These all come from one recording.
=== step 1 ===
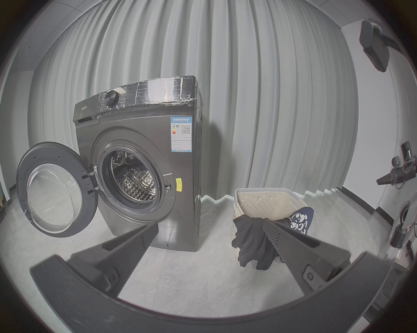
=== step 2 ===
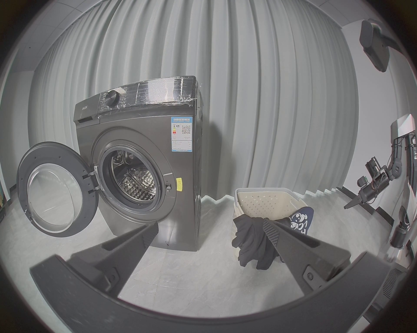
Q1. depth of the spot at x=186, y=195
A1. 41.8 centimetres, roughly.

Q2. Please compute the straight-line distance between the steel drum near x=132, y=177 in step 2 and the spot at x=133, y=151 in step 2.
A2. Around 45.4 centimetres.

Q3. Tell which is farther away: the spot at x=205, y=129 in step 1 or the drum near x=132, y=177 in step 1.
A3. It would be the spot at x=205, y=129 in step 1.

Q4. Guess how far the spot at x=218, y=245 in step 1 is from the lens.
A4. Its depth is about 62.8 centimetres.

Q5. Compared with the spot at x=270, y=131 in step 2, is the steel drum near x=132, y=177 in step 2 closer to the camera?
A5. yes

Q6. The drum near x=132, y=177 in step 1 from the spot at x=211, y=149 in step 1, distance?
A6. 65.1 centimetres

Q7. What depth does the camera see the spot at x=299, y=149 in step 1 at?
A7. 91.4 centimetres.

